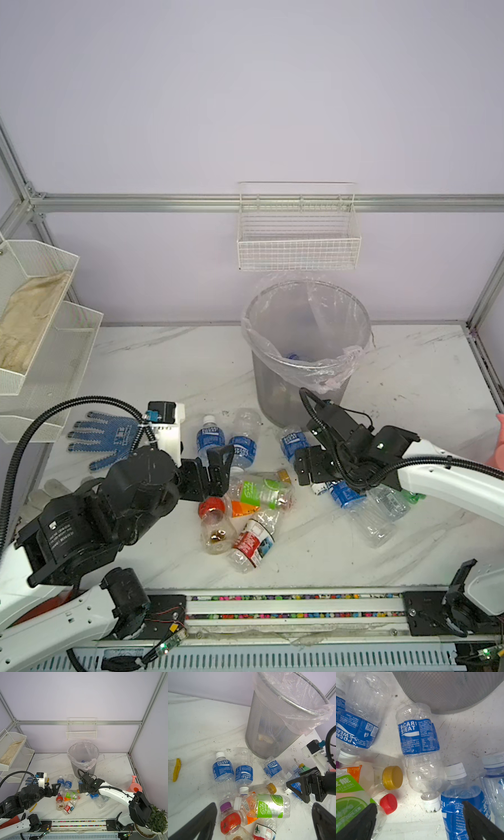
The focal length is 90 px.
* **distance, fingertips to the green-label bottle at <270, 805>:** 18.9 cm
